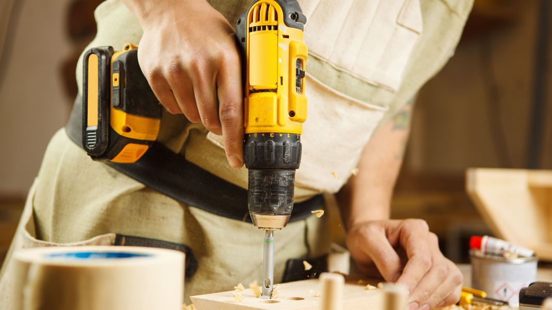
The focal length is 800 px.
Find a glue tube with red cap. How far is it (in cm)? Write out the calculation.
Position in the image: (497, 246)
Edges: (470, 241), (533, 253)
Apparent size = √((533 - 470)² + (253 - 241)²) = 64 px
True size ≈ 8.6 cm
Depth = focal length × true size / apparent size = 800 × 8.6 / 64 = 107.5 cm
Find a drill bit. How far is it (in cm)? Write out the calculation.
Position in the image: (268, 263)
Edges: (266, 298), (270, 229)
Apparent size = √((270 - 266)² + (298 - 229)²) = 69 px
True size ≈ 7.5 cm
Depth = focal length × true size / apparent size = 800 × 7.5 / 69 = 87.0 cm
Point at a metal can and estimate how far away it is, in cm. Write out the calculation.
Position in the image: (502, 275)
Edges: (471, 271), (536, 279)
Apparent size = √((536 - 471)² + (279 - 271)²) = 65 px
True size ≈ 8.4 cm
Depth = focal length × true size / apparent size = 800 × 8.4 / 65 = 103.4 cm
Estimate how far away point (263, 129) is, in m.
0.85
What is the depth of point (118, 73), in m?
0.94
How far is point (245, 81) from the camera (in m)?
0.86
